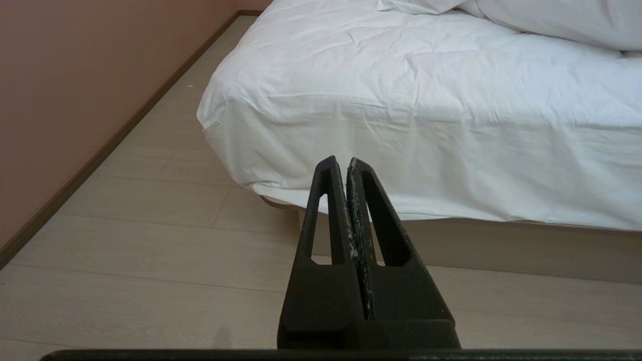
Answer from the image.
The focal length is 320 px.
which farther pixel x=153, y=252 vs pixel x=622, y=75: Pixel x=153, y=252
distance camera to pixel x=583, y=41: 66.4 cm
greater camera distance (pixel x=148, y=242, pixel x=161, y=124): Pixel x=161, y=124
est. distance pixel x=153, y=252 to pixel x=161, y=124: 70.5 cm
pixel x=583, y=41–pixel x=57, y=16 distance: 148.0 cm
